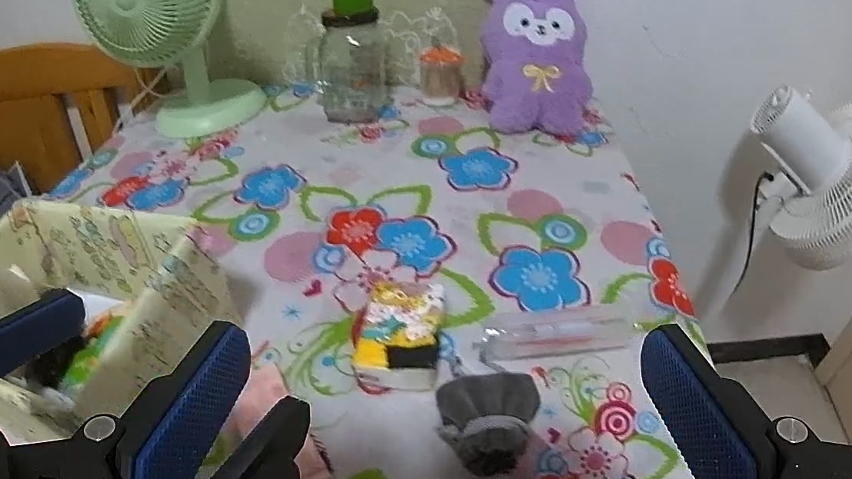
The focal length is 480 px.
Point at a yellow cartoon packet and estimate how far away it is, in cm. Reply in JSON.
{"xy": [403, 327], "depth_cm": 29.8}
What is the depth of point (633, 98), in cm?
70.0
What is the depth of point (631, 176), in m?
0.504
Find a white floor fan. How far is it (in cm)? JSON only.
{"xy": [826, 174], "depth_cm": 52.2}
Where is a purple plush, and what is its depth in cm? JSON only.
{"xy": [537, 51], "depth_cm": 55.3}
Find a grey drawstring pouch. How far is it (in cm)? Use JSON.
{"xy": [487, 420], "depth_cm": 22.6}
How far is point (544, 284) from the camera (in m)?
0.365
